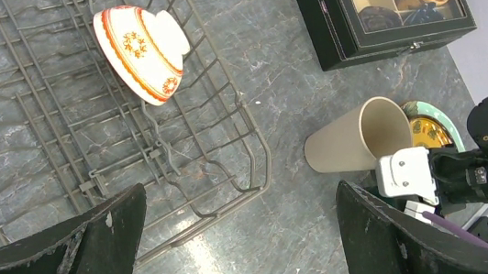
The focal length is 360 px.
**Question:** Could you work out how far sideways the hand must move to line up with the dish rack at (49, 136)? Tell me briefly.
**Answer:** Best guess: 8.1 inches left.

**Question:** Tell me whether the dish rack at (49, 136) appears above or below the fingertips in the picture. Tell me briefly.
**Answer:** The dish rack at (49, 136) appears above the fingertips in the picture.

